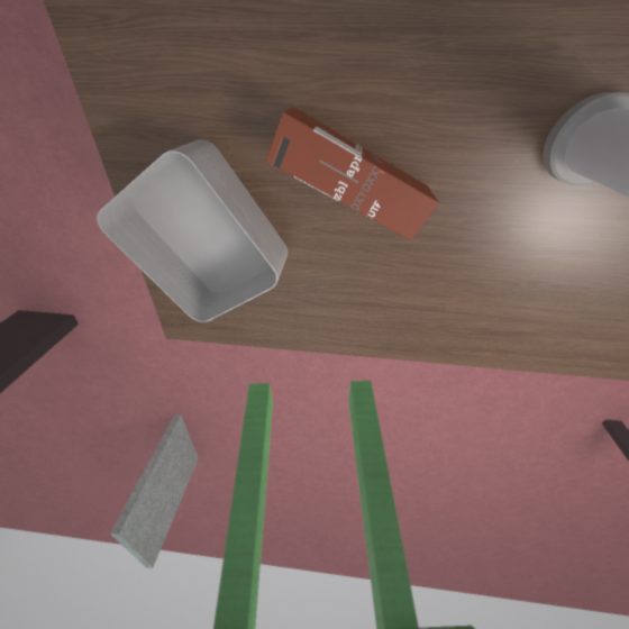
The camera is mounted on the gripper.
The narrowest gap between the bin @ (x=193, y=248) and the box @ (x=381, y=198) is 0.067 m.
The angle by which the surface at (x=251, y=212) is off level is 90°.
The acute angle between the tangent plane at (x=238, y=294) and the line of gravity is 0°.
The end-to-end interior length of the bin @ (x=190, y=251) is 0.193 m.
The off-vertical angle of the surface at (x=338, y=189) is 90°.
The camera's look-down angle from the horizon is 52°.
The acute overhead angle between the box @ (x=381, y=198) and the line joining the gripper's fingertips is 26°.
